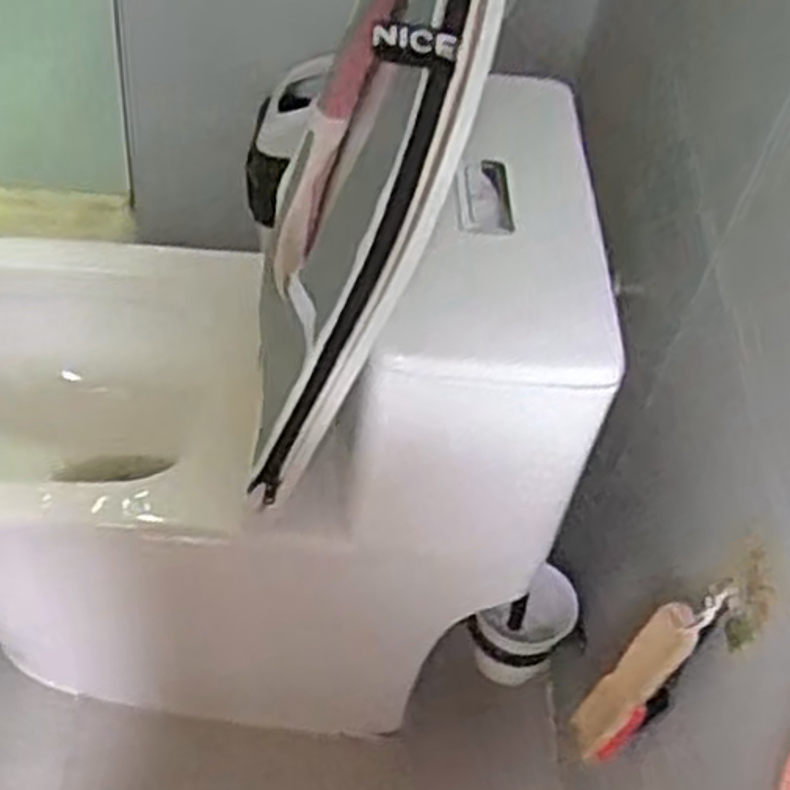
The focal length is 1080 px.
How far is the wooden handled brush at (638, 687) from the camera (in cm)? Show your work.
Opposite edges: (693, 609), (578, 752)
True size across the view ≈ 14.5 cm
Size in the image = sqrt((693 - 578)^2 + (752 - 609)^2) = 184 px
Depth = focal length * true size / size in the image = 1080 * 14.5 / 184 = 85.1 cm
